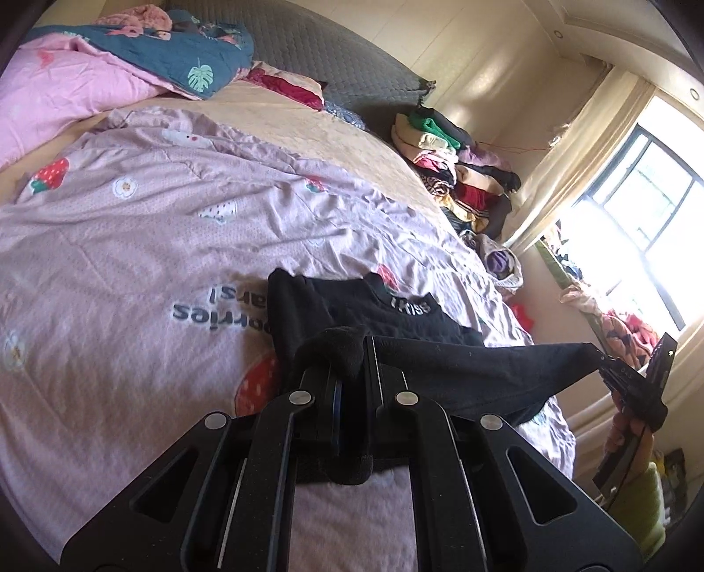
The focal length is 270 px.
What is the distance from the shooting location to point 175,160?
13.09 inches

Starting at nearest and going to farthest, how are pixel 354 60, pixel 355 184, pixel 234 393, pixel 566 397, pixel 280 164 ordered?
1. pixel 234 393
2. pixel 280 164
3. pixel 355 184
4. pixel 566 397
5. pixel 354 60

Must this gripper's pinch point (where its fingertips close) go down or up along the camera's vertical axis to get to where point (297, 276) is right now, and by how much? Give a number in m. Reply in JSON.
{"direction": "up", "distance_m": 0.040}

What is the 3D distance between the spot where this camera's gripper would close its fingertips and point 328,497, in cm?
15.2

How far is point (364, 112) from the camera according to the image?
1669mm

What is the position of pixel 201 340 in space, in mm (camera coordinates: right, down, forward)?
(-132, 53, 209)

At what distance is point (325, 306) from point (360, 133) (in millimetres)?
1428

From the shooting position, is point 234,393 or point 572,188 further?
point 572,188

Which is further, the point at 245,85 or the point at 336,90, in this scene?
the point at 336,90

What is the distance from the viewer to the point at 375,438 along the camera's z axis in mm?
65

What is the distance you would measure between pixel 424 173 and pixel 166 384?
5.622 feet

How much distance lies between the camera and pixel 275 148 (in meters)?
0.478

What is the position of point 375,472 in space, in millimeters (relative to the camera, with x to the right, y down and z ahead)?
(23, 182, 210)

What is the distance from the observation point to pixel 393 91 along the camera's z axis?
160.3cm

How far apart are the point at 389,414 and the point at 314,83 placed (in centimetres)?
184.6

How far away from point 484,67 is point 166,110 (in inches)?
100.83

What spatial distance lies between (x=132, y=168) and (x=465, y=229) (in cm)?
197.9

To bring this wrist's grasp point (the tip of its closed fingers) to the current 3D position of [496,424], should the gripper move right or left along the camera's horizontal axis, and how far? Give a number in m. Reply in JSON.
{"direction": "right", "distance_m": 0.041}

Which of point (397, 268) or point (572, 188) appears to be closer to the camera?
point (397, 268)

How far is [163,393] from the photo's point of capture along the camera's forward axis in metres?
0.159

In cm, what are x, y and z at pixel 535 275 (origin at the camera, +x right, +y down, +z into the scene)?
(135.0, -4.2, 166.4)

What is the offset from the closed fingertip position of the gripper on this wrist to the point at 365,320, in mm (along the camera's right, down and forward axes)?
(17, 14, 197)

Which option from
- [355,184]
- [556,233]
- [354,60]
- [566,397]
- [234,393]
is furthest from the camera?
[556,233]

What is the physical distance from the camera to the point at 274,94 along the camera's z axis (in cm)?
111.0

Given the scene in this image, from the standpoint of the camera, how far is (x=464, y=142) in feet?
5.191

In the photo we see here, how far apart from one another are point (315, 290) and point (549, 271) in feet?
6.335

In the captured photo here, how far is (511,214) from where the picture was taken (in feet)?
5.670
